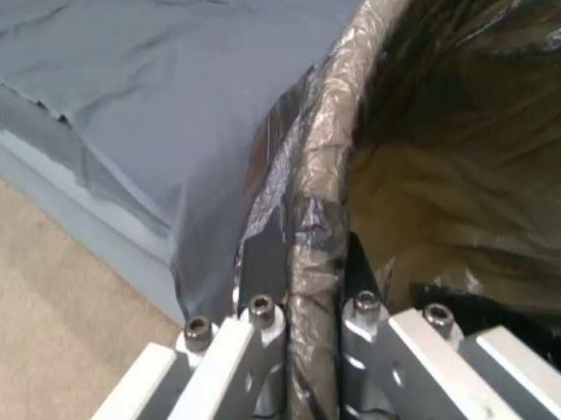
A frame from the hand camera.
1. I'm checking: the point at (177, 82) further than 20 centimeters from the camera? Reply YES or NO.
YES
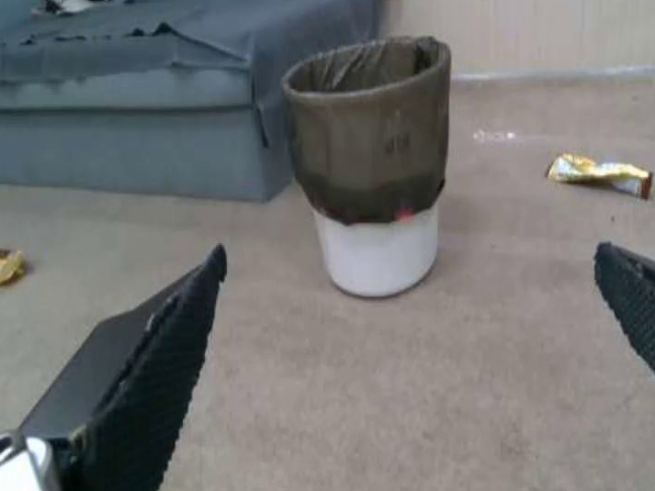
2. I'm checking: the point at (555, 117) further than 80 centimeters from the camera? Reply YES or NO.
YES
